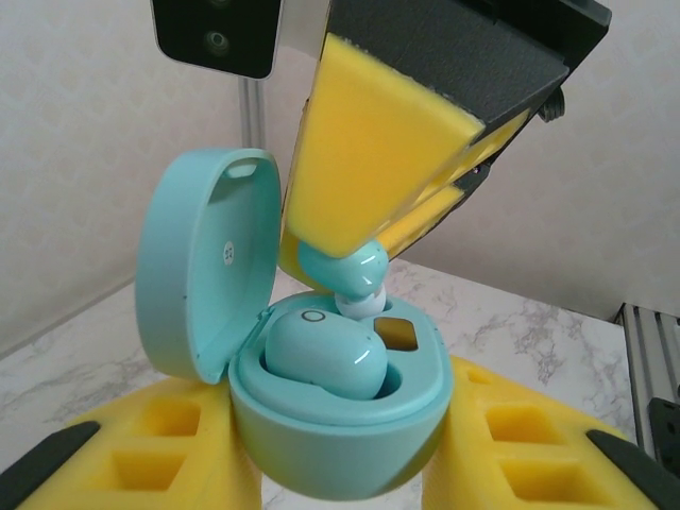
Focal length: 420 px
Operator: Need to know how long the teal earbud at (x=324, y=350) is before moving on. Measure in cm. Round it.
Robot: 2 centimeters
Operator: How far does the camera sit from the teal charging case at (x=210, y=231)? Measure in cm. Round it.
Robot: 7 centimeters
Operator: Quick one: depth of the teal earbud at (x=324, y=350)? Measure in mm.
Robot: 64 millimeters
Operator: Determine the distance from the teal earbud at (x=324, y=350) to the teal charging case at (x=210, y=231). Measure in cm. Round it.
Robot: 3 centimeters
